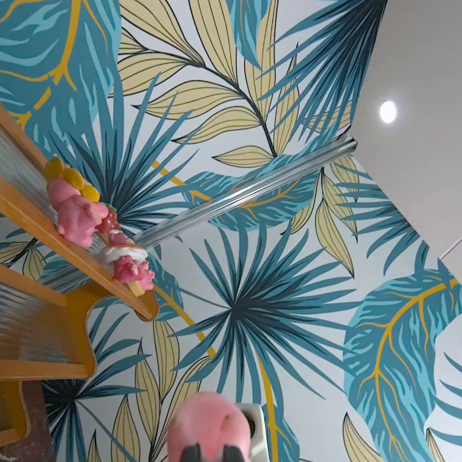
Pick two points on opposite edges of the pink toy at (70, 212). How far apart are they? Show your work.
Physical size: about 3.2 cm
Edge pixels: (58, 231), (81, 195)
Size in the image = sqrt((81 - 58)^2 + (231 - 195)^2) = 43 px
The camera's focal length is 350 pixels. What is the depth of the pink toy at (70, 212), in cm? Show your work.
Depth = focal length * physical size / size in the image = 350 * 3.2 / 43 = 26.0 cm
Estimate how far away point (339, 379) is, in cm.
73.4
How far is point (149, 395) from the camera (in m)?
0.766
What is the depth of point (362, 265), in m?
0.828
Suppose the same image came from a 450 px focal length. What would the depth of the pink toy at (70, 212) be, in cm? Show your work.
Depth = focal length * physical size / size in the image = 450 * 3.2 / 43 = 33.5 cm
